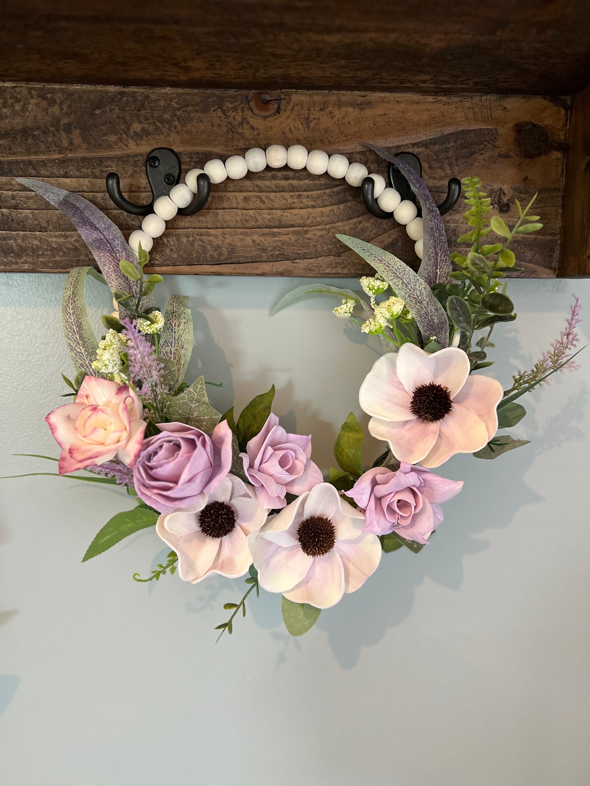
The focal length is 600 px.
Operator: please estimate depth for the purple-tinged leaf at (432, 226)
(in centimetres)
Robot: About 43.3 centimetres
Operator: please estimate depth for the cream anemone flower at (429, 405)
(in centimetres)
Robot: About 42.0 centimetres
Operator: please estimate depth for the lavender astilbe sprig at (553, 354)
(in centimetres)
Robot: About 43.7 centimetres
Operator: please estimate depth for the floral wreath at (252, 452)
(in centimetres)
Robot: About 43.3 centimetres
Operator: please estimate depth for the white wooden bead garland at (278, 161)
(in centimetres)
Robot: About 44.8 centimetres
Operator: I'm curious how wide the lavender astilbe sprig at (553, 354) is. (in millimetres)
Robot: About 25 millimetres
